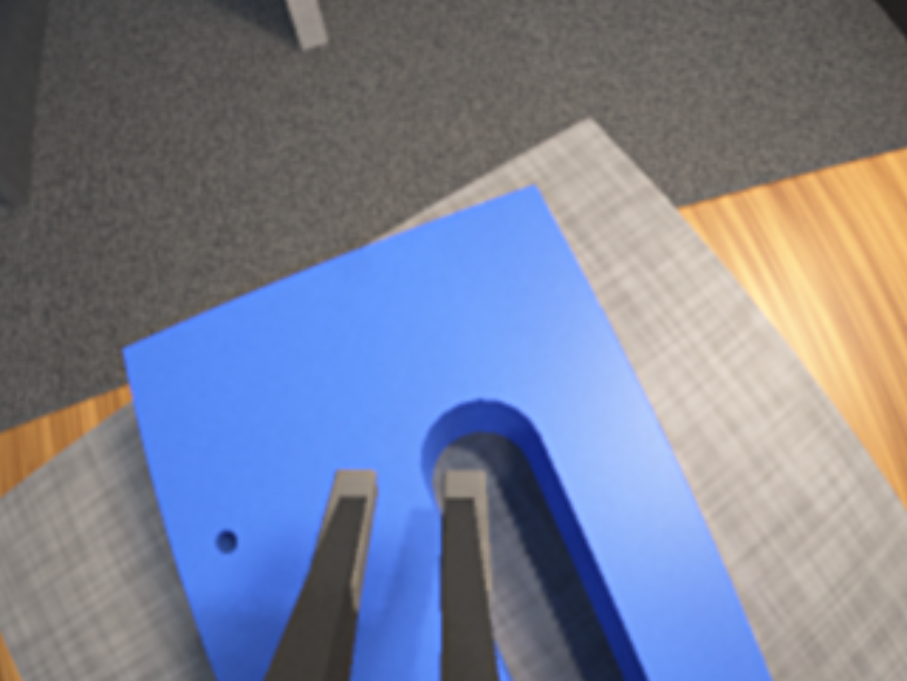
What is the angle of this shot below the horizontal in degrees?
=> Roughly 70°.
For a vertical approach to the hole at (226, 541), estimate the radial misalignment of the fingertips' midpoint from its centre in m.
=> Roughly 0.06 m.
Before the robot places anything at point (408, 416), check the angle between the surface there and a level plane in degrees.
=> Roughly 0°.
